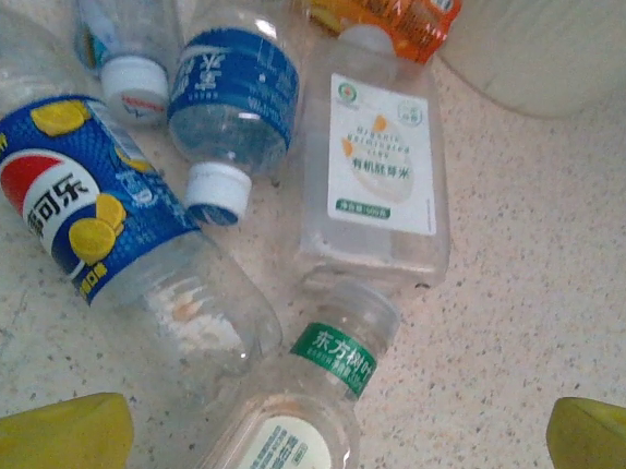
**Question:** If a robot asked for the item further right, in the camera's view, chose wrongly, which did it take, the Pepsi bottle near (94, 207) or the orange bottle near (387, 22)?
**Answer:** the Pepsi bottle

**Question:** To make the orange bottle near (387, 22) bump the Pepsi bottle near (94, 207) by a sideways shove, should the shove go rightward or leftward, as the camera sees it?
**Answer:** leftward

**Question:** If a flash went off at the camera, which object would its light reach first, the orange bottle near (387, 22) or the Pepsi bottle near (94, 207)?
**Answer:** the Pepsi bottle

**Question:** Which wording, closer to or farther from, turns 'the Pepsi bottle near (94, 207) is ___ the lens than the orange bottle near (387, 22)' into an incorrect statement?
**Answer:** farther from

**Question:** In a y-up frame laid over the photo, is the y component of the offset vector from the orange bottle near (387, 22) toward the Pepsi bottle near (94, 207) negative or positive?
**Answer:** negative

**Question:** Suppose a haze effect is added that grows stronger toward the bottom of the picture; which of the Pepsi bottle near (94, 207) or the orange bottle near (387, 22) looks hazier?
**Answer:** the Pepsi bottle

